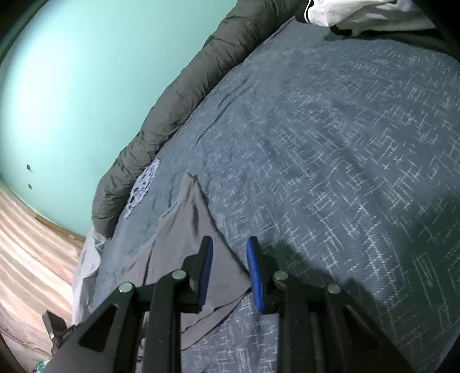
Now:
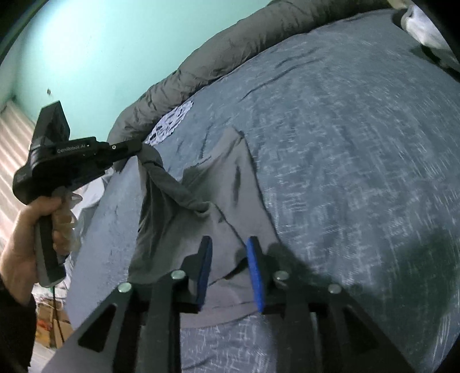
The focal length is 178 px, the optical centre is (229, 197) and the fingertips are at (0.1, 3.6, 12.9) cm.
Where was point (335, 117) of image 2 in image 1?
[259, 135]
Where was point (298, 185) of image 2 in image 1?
[239, 202]
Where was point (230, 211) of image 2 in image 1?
[193, 242]
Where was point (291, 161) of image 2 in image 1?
[231, 186]
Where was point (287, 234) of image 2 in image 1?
[236, 244]
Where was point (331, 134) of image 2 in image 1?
[257, 151]
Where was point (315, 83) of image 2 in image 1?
[245, 111]
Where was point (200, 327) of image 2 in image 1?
[193, 343]
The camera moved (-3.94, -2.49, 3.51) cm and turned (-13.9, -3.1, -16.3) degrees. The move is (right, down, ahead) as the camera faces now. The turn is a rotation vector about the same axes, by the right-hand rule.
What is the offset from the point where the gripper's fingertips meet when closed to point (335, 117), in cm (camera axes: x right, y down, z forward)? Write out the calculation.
In image 1: (259, 135)
Lens distortion: too large to triangulate
Depth by eye ≈ 15.7 cm
Right of the camera ≈ 11.7 cm
Down from the camera ≈ -8.9 cm
Offset = (right, down, depth) - fingertips = (11.7, -8.9, 15.7) - (0.1, 3.6, 12.9) = (11.6, -12.5, 2.8) cm
Is that point where the fingertips would close? no
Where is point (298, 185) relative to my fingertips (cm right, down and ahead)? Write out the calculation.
In image 1: (239, 202)
Lens distortion: too large to triangulate
Depth by eye ≈ 15.4 cm
Right of the camera ≈ 6.3 cm
Down from the camera ≈ -1.1 cm
Offset = (right, down, depth) - fingertips = (6.3, -1.1, 15.4) - (0.1, 3.6, 12.9) = (6.2, -4.7, 2.5) cm
Is that point where the fingertips would close? no
